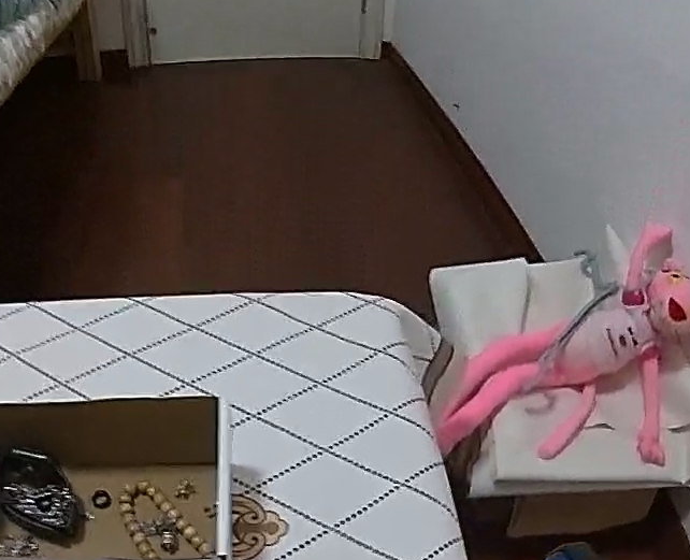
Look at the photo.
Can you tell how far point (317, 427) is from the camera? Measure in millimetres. about 498 mm
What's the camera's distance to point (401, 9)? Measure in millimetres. about 2214 mm
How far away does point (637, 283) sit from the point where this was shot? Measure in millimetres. about 876 mm
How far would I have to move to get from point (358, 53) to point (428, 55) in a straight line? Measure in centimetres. about 49.8 cm
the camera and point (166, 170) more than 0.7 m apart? yes
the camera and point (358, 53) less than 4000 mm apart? yes
